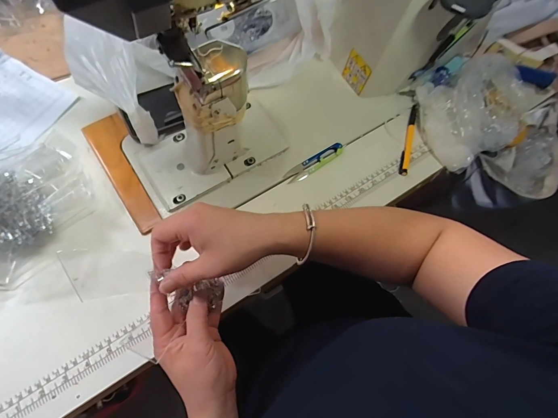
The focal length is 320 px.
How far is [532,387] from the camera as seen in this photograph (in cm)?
19.4

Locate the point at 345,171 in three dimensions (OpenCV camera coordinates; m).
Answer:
(0.116, -0.065, 0.558)

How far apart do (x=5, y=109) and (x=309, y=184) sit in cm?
50.8

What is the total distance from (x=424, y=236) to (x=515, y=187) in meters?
0.329

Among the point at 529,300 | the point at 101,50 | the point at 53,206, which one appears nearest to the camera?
the point at 529,300

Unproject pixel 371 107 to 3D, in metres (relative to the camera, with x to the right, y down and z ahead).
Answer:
(0.155, -0.171, 0.540)

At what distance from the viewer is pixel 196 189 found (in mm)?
452

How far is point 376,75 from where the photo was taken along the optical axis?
492mm

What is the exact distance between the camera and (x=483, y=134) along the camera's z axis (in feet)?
1.502

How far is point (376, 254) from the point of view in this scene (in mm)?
343

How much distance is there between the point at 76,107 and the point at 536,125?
76.7 centimetres

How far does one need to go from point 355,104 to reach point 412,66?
0.100m

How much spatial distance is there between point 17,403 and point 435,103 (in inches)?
26.47

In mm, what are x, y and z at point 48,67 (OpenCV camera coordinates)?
(-400, -245, 561)

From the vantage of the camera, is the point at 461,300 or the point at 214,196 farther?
the point at 214,196

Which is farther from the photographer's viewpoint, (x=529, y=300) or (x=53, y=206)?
(x=53, y=206)

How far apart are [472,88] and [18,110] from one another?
69.1 centimetres

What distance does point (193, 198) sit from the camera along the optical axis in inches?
17.73

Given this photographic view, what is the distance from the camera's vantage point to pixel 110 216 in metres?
0.446

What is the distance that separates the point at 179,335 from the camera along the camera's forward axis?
325mm

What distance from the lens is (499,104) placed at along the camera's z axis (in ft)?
1.743

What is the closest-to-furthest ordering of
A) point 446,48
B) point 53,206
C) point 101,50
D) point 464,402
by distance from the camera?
point 464,402 → point 101,50 → point 53,206 → point 446,48
